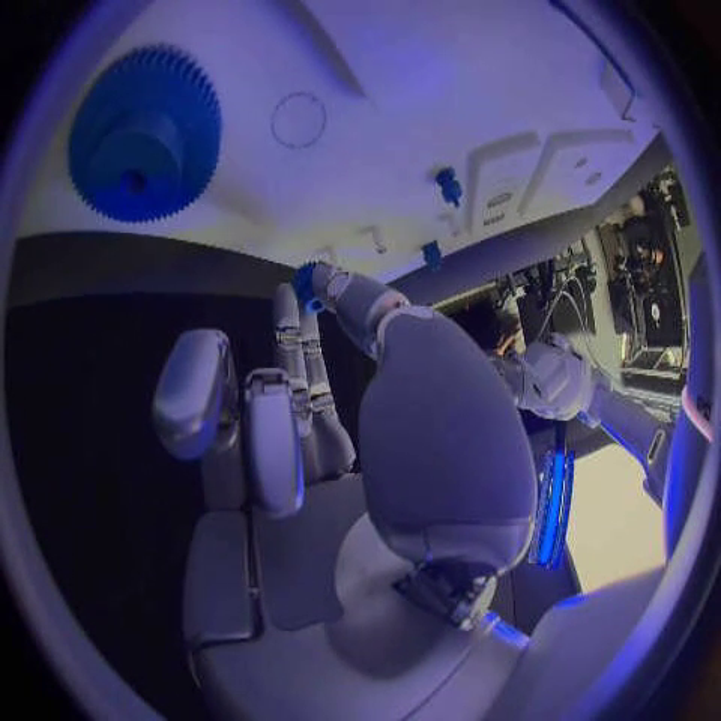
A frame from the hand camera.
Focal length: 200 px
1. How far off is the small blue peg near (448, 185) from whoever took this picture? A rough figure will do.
11 cm
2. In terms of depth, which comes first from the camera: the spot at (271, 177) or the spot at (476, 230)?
the spot at (271, 177)
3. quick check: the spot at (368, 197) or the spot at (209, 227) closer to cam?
the spot at (209, 227)
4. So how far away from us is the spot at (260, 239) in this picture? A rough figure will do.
13 cm
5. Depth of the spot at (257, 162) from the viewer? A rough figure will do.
7 cm
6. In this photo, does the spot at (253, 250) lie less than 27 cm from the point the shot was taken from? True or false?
true
